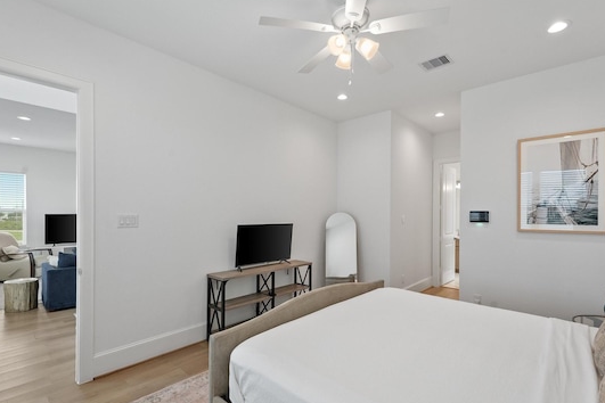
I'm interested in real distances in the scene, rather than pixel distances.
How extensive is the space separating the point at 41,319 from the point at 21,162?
4.67m

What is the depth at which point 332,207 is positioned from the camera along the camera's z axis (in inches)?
187

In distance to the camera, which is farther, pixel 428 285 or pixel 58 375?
pixel 428 285

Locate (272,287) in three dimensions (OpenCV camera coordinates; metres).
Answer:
(-0.34, 1.04, 3.59)

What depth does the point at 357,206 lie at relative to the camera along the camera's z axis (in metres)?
4.57

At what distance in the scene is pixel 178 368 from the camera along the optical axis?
8.59ft

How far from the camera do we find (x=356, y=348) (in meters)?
1.50

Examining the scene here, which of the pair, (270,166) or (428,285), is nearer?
(270,166)

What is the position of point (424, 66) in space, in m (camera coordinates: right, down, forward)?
(1.23, -1.34, 3.01)

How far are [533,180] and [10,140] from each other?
8898 millimetres

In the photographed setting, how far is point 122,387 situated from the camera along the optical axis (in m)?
2.33

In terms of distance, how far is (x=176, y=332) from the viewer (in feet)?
9.73

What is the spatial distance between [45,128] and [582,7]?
284 inches

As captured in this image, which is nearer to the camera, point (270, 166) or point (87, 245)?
point (87, 245)

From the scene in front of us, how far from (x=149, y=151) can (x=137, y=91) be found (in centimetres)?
53

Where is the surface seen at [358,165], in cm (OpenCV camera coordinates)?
(87, -54, 460)

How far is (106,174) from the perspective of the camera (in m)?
2.60

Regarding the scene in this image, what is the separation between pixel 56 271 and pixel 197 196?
8.72ft

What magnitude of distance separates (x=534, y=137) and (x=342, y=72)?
2104 mm

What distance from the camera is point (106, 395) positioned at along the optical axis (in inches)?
87.6

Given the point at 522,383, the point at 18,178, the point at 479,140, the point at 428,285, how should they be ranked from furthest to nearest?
1. the point at 18,178
2. the point at 428,285
3. the point at 479,140
4. the point at 522,383

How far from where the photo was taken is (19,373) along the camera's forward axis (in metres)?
2.53

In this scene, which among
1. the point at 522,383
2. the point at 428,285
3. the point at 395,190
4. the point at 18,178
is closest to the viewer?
the point at 522,383
